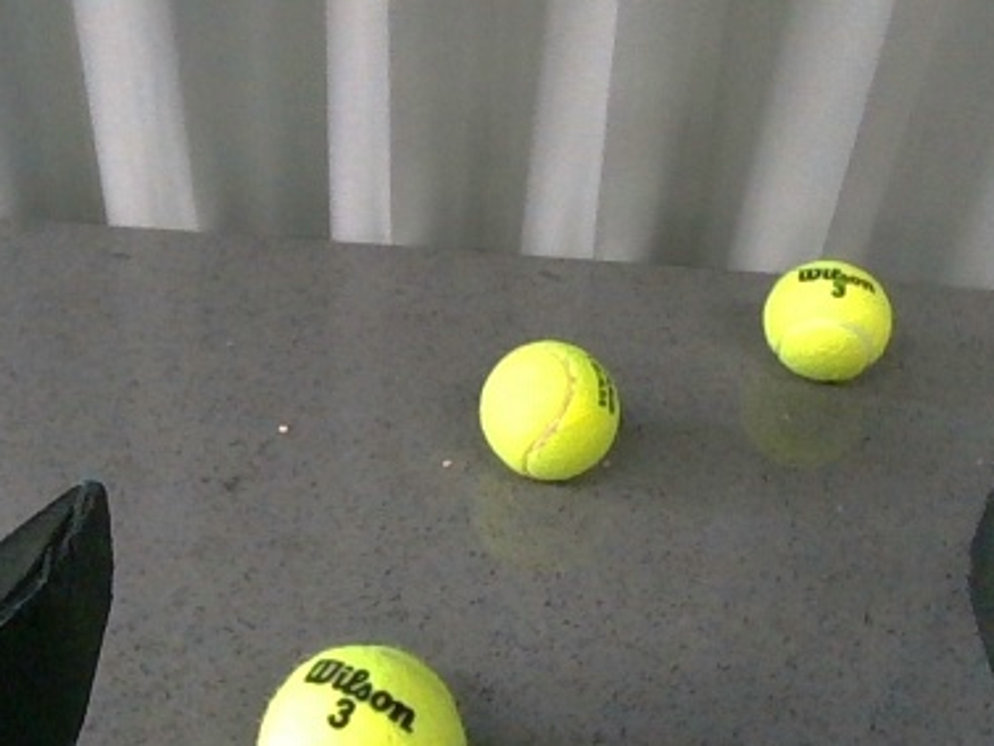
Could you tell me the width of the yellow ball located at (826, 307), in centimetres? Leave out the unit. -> 6.7
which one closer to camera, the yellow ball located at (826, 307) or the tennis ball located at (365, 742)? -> tennis ball
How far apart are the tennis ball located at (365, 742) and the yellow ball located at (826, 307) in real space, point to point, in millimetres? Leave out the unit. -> 373
